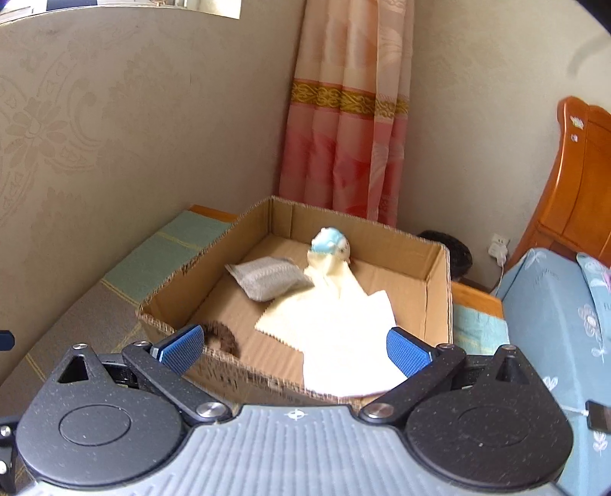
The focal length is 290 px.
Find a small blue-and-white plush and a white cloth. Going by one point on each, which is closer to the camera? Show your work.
Small blue-and-white plush: pixel (329, 242), depth ≈ 33.9 cm
White cloth: pixel (340, 327), depth ≈ 27.4 cm
Compare the depths: 27.4 < 33.9
Closer to the camera: white cloth
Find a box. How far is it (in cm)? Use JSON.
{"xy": [393, 260], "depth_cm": 36.2}
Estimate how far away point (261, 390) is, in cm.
18.9
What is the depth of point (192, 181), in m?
0.471
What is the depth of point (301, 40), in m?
0.571
